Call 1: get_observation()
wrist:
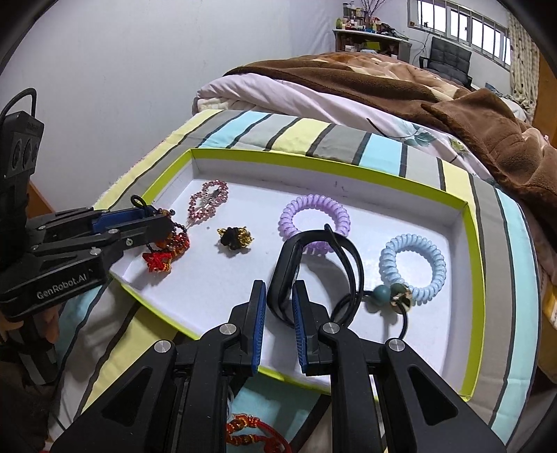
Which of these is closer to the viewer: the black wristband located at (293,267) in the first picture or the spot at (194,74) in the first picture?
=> The black wristband located at (293,267) in the first picture.
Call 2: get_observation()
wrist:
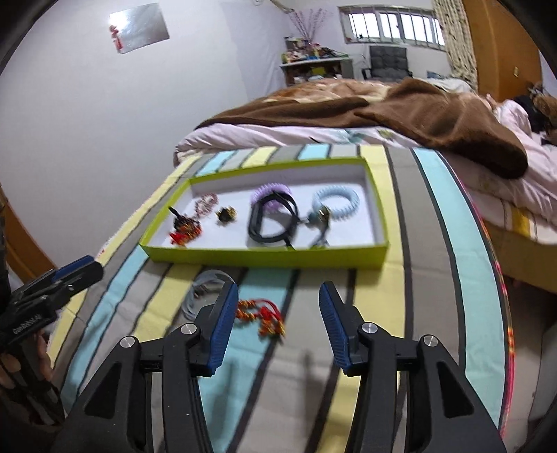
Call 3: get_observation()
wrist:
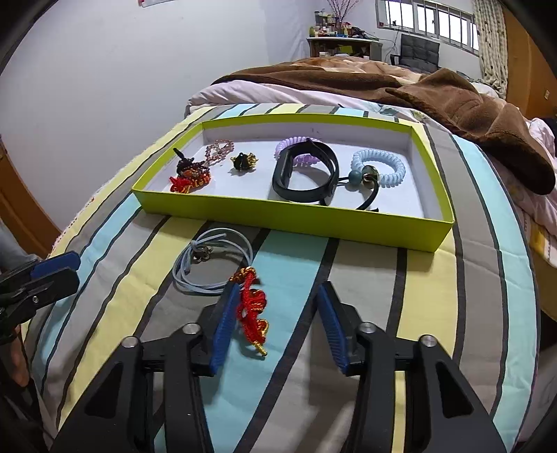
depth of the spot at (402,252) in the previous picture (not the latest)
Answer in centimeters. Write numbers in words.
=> Eighteen centimetres.
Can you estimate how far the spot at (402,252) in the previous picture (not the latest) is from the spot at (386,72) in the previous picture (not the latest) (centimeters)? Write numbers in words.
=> Two hundred forty-six centimetres.
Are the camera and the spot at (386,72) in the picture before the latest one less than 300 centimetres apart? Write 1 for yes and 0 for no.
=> 1
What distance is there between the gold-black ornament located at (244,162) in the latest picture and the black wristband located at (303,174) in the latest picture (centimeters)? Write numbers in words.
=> Six centimetres.
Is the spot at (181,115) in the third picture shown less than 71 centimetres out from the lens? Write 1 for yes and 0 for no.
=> 0
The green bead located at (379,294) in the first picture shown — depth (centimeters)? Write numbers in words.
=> Twelve centimetres.
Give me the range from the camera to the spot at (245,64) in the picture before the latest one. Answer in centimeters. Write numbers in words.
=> One hundred fifty-one centimetres.
